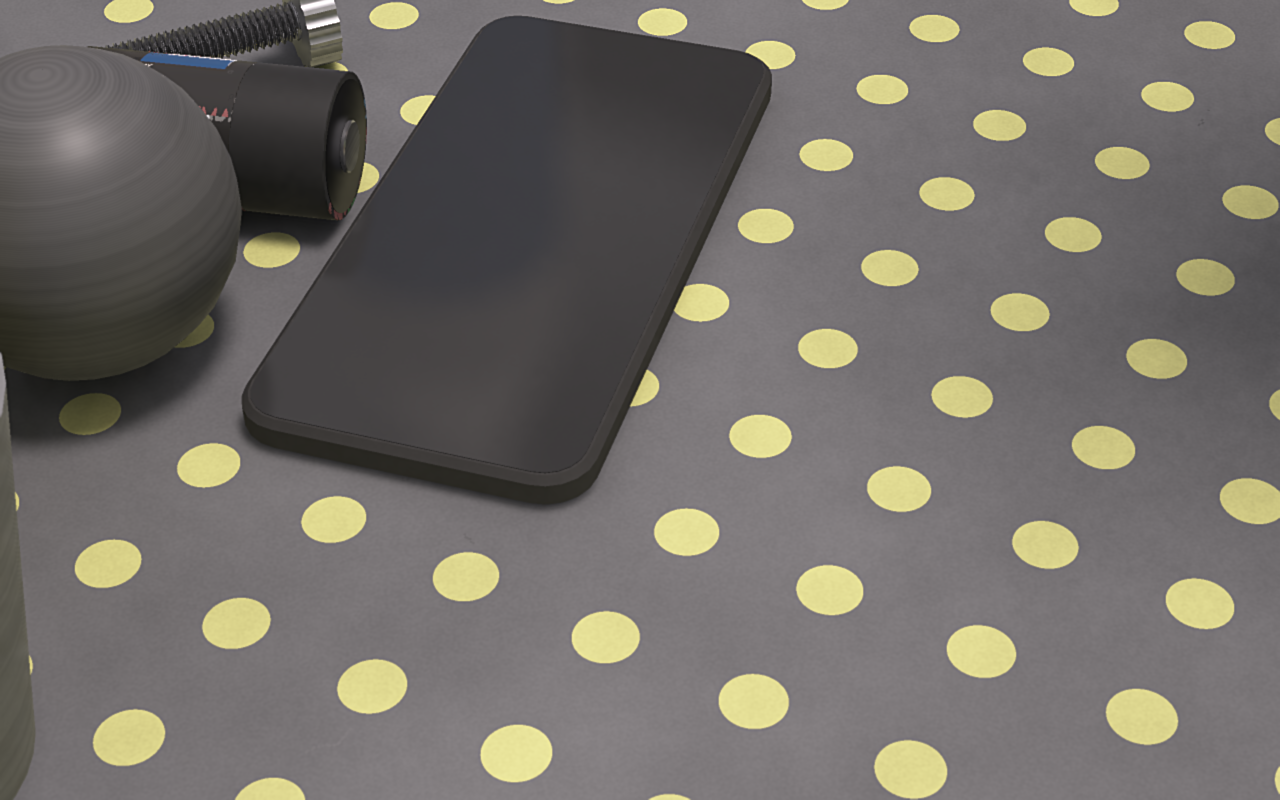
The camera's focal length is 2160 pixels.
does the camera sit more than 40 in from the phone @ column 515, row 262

no

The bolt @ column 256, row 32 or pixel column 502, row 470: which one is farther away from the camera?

the bolt @ column 256, row 32

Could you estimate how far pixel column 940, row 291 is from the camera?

18.3 in

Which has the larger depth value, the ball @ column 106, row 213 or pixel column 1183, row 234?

pixel column 1183, row 234

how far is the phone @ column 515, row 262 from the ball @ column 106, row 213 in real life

3.7 in

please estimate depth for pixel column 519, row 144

19.4 in

